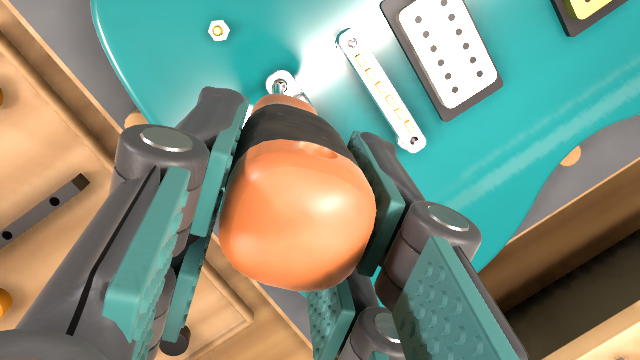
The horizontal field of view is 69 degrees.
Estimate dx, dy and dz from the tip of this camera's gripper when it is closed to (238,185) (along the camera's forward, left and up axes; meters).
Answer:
(-0.038, 0.004, 0.009)

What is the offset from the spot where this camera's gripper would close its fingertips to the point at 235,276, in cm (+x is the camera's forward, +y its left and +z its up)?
(27.7, 6.2, -7.4)

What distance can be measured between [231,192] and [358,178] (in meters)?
0.025

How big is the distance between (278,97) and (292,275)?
9.1 cm

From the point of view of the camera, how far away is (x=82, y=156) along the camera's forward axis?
348 millimetres

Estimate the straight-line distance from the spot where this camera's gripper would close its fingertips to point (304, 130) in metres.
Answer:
0.029

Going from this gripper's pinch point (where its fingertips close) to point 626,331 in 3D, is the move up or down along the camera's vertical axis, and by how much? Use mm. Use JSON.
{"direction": "down", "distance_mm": 69}

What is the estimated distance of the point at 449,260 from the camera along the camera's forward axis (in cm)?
8.1

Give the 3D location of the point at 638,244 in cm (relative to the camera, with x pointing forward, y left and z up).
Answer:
(44.0, -30.1, -6.1)

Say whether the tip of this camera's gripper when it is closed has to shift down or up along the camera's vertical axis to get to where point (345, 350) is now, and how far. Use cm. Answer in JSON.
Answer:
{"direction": "down", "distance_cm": 3.0}

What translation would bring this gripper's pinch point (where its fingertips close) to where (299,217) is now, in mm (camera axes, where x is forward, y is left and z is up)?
(-41, -8, 3)

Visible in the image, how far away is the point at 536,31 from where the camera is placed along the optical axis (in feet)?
0.993

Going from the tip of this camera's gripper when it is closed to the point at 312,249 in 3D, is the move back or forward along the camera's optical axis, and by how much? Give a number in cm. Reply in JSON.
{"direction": "back", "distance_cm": 3.8}

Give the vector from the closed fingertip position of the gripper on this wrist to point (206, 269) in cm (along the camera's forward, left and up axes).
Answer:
(25.7, 8.2, -6.4)

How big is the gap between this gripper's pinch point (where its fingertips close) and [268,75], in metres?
0.182

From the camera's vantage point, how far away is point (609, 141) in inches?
15.11

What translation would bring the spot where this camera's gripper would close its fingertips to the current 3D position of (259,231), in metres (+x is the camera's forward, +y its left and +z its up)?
(-0.039, 0.000, 0.000)

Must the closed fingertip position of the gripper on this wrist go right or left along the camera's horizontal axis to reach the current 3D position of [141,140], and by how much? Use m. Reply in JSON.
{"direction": "left", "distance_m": 0.019}

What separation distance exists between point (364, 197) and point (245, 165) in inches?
0.96

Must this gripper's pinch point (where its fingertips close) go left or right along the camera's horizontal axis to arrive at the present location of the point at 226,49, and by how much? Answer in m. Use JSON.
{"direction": "left", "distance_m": 0.046}
